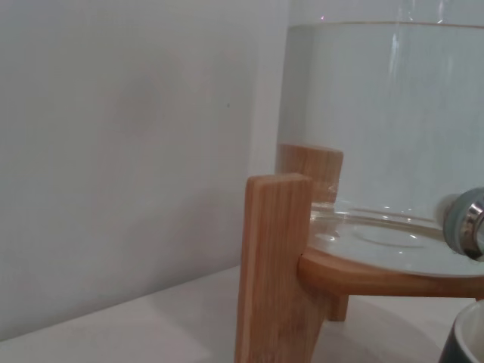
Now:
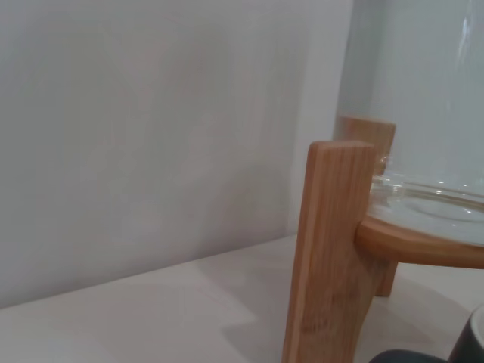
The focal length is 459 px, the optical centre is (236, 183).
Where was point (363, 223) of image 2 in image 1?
[304, 256]
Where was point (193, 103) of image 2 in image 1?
[139, 134]
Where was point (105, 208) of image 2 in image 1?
[49, 246]
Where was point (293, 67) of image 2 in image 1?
[241, 95]
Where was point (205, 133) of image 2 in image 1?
[153, 164]
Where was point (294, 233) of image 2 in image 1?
hidden
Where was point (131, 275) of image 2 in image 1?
[80, 314]
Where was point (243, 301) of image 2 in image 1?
[196, 335]
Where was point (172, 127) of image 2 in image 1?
[118, 159]
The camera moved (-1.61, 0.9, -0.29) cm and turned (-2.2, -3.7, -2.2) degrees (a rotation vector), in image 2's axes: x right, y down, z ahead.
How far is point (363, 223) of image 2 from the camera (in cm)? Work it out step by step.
Same point in image 1: (304, 256)
Lens distortion: small
With the camera's turn undone = (304, 256) rotated by (2.2, 3.7, 2.2) degrees = (332, 242)
Parallax in x = 332 - 363 = -31 px
Pixels from centre = 332 - 236 = 96 px
Depth = (focal length * move right - pixels from centre * move ahead) / parallax = (459 * (-1.61) - 96 * (-0.29)) / (-31) = (-738.99 - (-27.84)) / (-31) = -711.15 / (-31) = 22.9 cm
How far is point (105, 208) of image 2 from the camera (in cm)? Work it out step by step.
Same point in image 1: (49, 246)
Lens distortion: small
With the camera's turn undone = (49, 246) rotated by (2.2, 3.7, 2.2) degrees = (82, 220)
Parallax in x = 82 - 105 = -23 px
Pixels from centre = 82 - 236 = -154 px
Depth = (focal length * move right - pixels from centre * move ahead) / parallax = (459 * (-1.61) - (-154) * (-0.29)) / (-23) = (-738.99 - 44.66) / (-23) = -783.65 / (-23) = 34.1 cm
